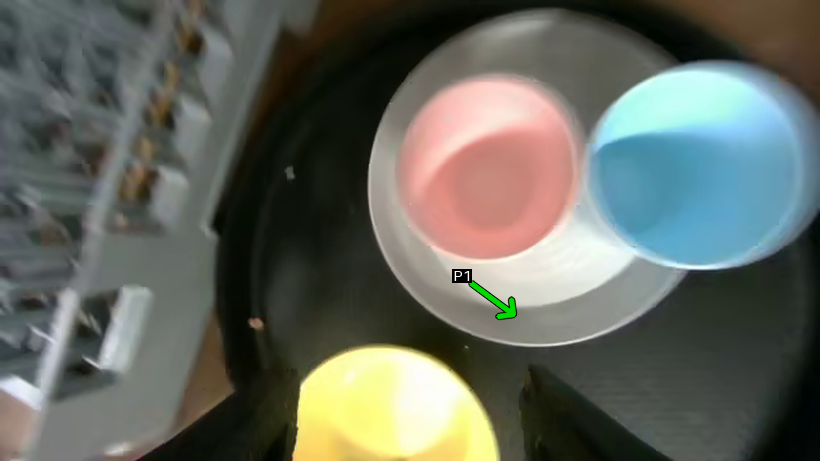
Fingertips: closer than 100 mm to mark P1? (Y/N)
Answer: N.
